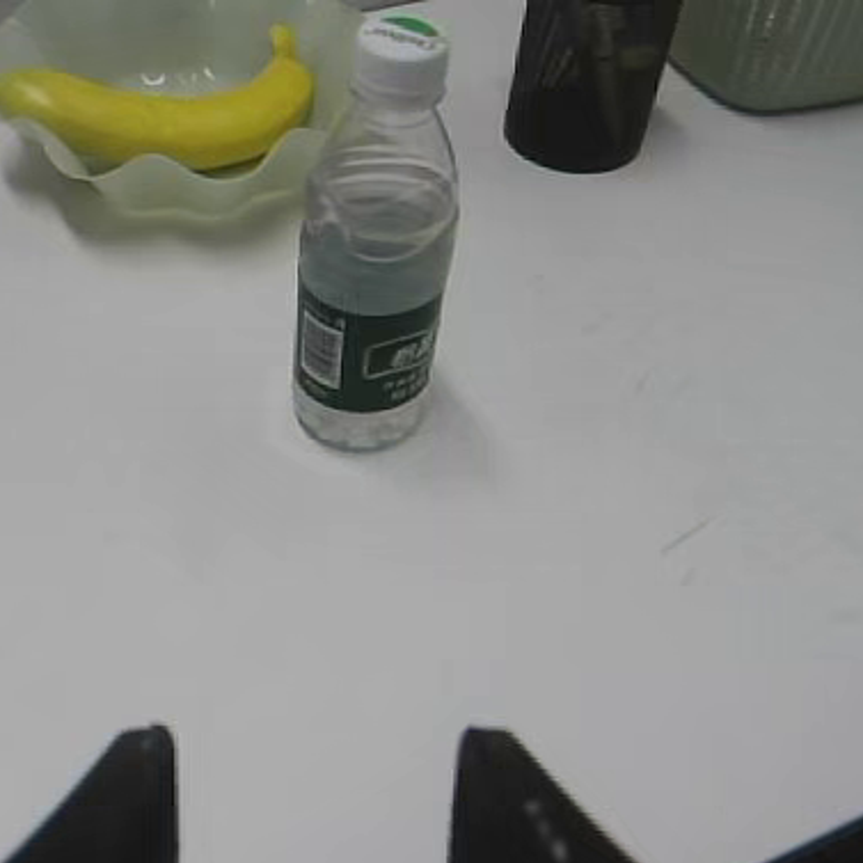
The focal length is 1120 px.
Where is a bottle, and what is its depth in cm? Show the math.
Pixel: (381, 223)
Endpoints: (305, 223), (452, 242)
Apparent size = √((452 - 305)² + (242 - 223)²) = 148 px
Real size ≈ 5.5 cm
Distance = focal length × real size / apparent size = 1120 × 5.5 / 148 = 41.6 cm
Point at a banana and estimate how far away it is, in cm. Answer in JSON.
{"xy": [227, 127], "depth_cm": 59.0}
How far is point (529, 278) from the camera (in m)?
0.559
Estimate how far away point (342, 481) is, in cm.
46.7
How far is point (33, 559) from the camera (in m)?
0.438
